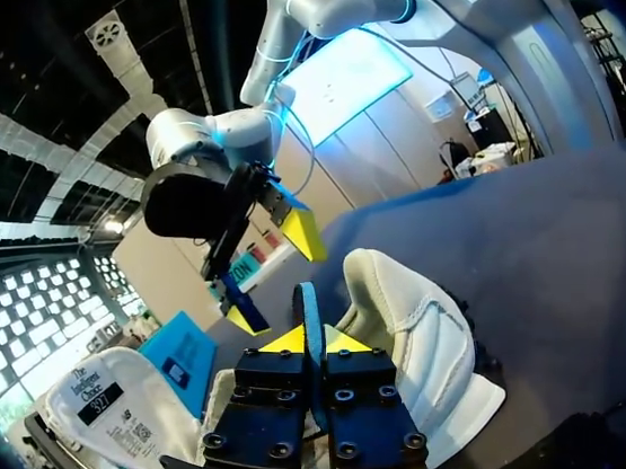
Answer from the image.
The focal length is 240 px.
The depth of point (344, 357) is 8.1 centimeters.
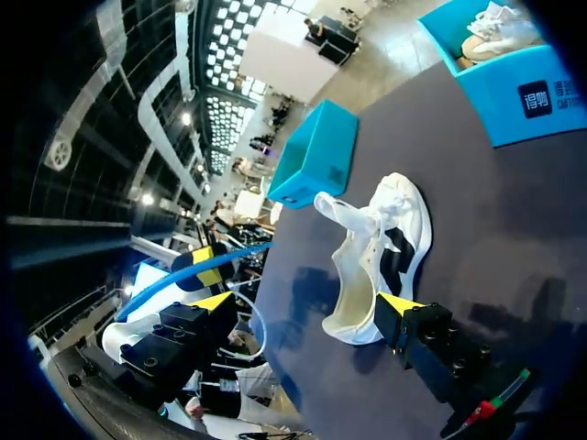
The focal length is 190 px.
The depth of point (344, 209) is 22.8 centimeters.
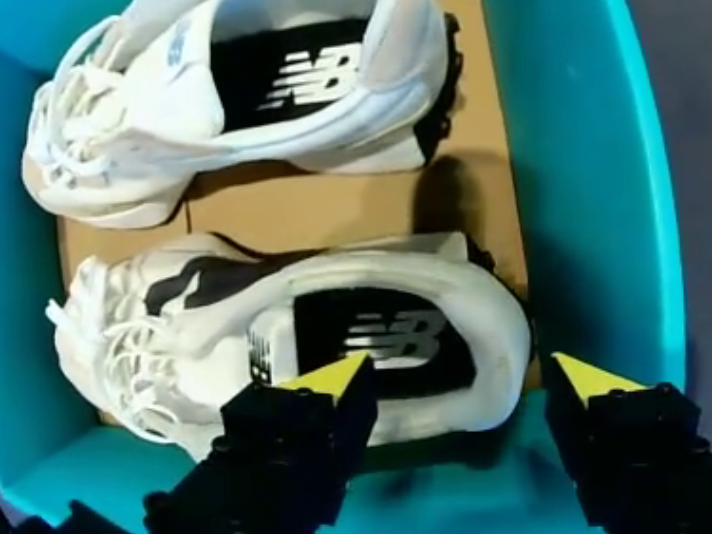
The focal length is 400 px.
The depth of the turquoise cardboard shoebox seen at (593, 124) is 11.3 centimeters.
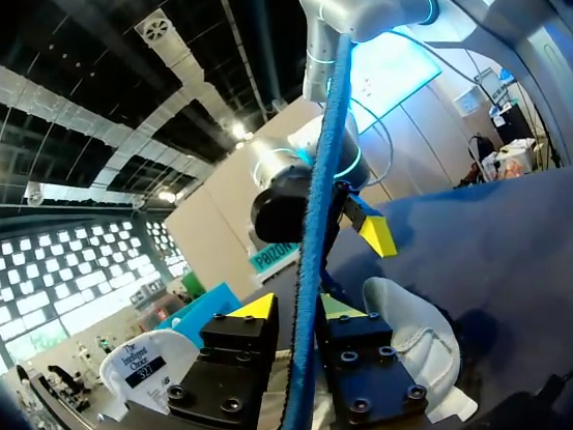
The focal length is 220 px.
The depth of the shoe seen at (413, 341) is 8.3 centimeters.
